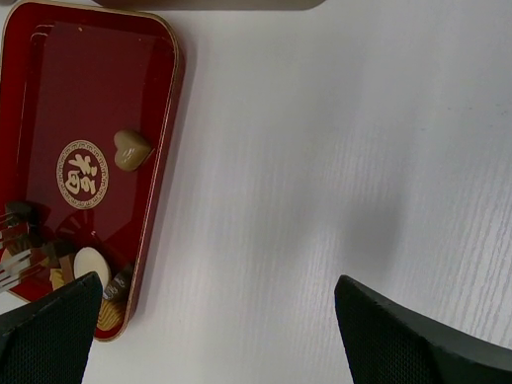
Question: Measure the width of the tan heart @ <133, 148> from the image.
Answer: 0.03 m

Question: What's the range from the camera to the gold emblem?
Answer: 0.31 m

